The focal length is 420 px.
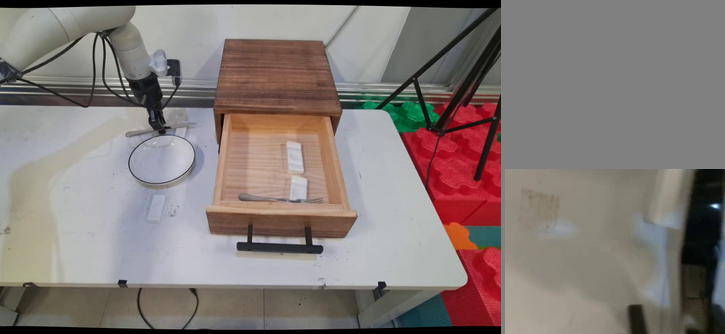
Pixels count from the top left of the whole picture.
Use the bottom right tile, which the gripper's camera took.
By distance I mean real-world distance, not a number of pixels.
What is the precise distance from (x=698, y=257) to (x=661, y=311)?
0.046m

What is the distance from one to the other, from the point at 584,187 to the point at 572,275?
4.5 centimetres

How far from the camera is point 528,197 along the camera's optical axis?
0.207 metres

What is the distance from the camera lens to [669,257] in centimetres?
20.7

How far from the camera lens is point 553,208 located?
0.207 metres

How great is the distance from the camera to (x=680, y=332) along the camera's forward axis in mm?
215

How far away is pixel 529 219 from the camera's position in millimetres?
209

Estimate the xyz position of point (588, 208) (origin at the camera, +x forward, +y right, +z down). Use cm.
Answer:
(20.6, -1.3, -2.1)

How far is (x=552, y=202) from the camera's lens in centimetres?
20.6

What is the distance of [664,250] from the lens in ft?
0.679

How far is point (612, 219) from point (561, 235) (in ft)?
0.088

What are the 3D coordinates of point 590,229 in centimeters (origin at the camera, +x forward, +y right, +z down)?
(20.8, -1.2, -1.1)

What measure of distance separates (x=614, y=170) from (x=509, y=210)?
5.6 cm

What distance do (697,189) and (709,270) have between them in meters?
0.034

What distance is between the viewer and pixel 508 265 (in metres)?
0.215

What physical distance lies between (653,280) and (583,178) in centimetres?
6.1

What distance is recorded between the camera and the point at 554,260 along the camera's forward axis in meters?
0.213

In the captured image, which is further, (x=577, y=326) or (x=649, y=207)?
(x=577, y=326)

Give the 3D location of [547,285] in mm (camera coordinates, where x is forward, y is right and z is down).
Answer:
(216, -35, 18)

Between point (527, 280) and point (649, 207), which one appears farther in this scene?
point (527, 280)
